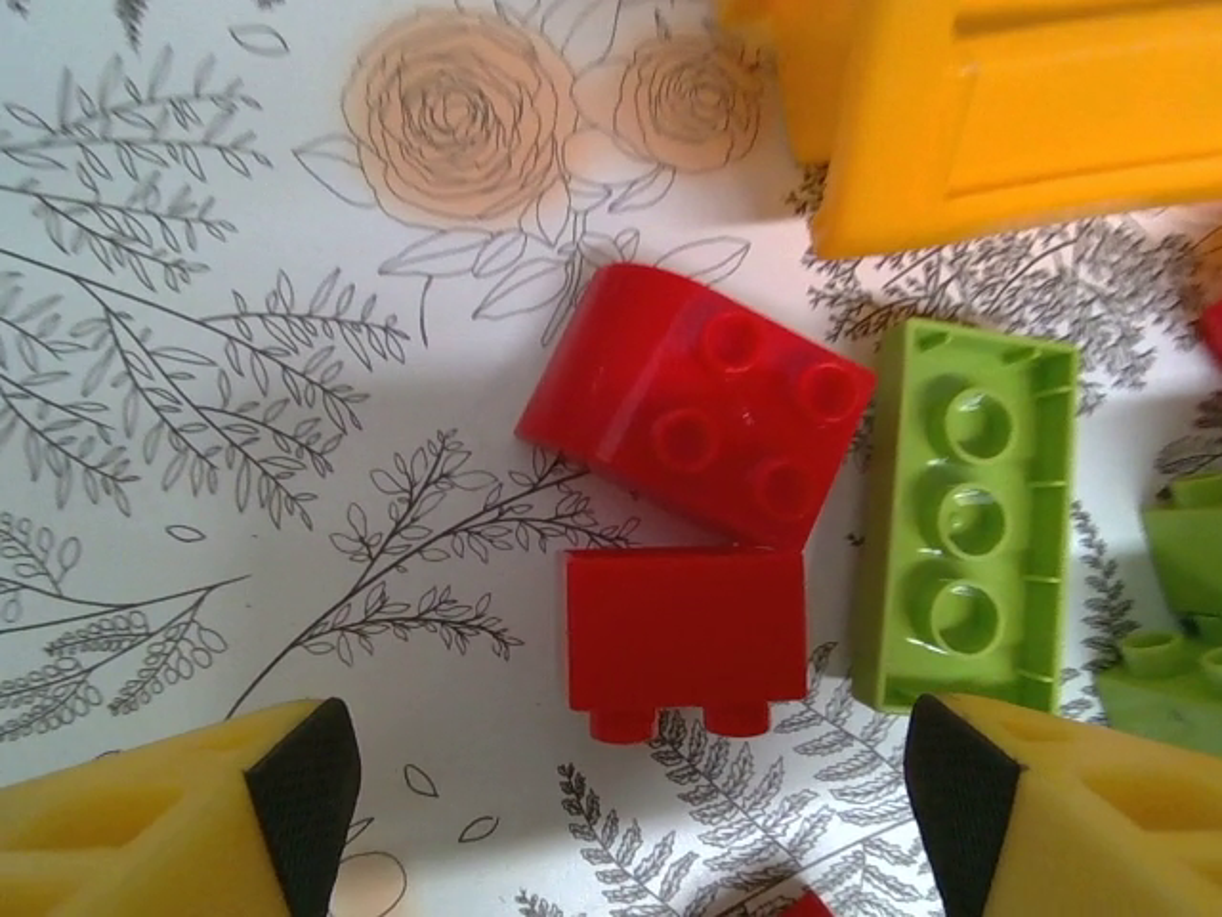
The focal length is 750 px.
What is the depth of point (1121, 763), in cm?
7.0
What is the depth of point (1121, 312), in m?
0.14
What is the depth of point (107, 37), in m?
0.12
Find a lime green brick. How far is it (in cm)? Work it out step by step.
Position in the image: (961, 591)
Opposite edges: (867, 513), (1067, 526)
Apparent size = sqrt((1067 - 867)^2 + (526 - 513)^2) = 200 px
Physical size: about 3.2 cm
Depth = focal length * physical size / apparent size = 750 * 3.2 / 200 = 12.0 cm
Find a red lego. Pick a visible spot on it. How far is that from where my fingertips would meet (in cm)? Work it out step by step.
Where the fingertips would meet: at (631, 732), depth: about 9.4 cm
Red lego: at (684, 396), depth: about 11.1 cm
Forward = object depth - fingertip depth = 11.1 - 9.4 = 1.7 cm
Right of the fingertips: about 0.8 cm
Down from the fingertips: about -4.4 cm
Distance = sqrt(forward^2 + right^2 + down^2) = sqrt(1.7^2 + 0.8^2 + (-4.4)^2) = 4.8 cm
